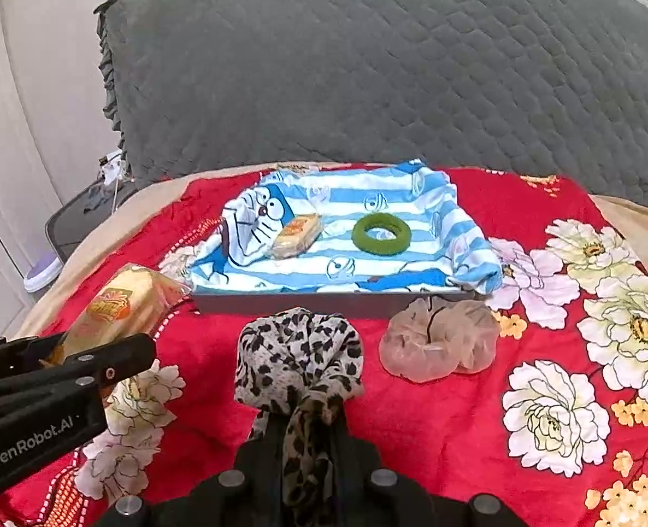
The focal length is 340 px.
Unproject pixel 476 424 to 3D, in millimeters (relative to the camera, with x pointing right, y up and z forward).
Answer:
(120, -119, 218)

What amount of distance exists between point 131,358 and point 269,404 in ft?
0.261

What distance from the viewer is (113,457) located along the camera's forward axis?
0.731 ft

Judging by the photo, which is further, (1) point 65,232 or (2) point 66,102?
(2) point 66,102

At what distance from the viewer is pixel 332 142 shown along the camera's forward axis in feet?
2.328

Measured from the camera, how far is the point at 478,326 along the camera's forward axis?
0.822ft

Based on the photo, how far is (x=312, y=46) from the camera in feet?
2.000

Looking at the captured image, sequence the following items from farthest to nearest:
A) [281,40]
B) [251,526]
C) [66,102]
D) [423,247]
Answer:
[66,102] → [281,40] → [423,247] → [251,526]

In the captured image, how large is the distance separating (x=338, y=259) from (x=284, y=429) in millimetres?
326

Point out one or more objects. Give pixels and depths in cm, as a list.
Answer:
- red flowered blanket (558,409): 20.9 cm
- leopard-print scrunchie (299,360): 11.2 cm

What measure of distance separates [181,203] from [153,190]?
196 millimetres

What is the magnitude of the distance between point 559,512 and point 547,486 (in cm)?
2.4

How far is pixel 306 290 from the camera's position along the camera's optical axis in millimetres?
337

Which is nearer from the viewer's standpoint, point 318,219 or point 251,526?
point 251,526

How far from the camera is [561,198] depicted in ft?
1.518

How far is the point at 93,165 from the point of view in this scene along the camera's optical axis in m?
1.166

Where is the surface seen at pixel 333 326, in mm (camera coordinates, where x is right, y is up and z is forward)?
(3, -23, 124)

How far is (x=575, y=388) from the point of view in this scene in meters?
0.219
